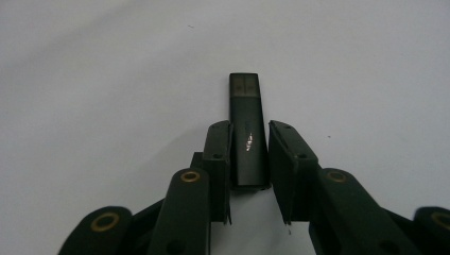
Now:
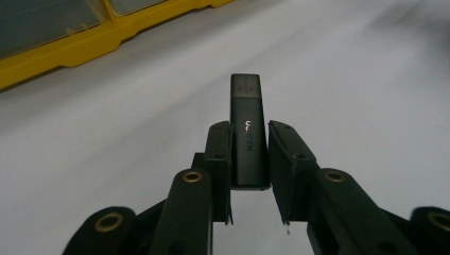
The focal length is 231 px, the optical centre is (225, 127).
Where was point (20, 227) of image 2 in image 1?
out of view
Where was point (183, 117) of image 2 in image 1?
[109, 35]
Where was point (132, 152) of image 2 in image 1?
[25, 86]
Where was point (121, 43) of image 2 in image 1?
out of view
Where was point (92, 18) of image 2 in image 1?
out of view
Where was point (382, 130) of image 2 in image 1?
[404, 48]
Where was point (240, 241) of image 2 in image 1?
hidden
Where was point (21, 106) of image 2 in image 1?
out of view
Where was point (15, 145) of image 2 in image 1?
out of view
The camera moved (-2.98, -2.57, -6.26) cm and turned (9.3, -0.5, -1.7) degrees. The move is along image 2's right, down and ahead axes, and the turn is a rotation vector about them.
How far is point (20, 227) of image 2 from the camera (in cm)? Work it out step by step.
Same point in image 1: out of view, so can't triangulate
Depth ≈ 15.5 cm
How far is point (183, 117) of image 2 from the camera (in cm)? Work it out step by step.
Same point in image 1: (109, 35)
Lens distortion: small
Without the rotation = (109, 35) rotated by (-9.3, 0.5, 1.7) degrees = (119, 73)
Shift in x = 119 − 183 = -64 px
Pixels from centre = 119 − 225 = -106 px
Depth = (focal length × move right − pixels from centre × move ahead) / shift = (231 × (-2.98) − (-106) × (-6.26)) / (-64) = (-688.38 − 663.56) / (-64) = -1351.94 / (-64) = 21.1 cm
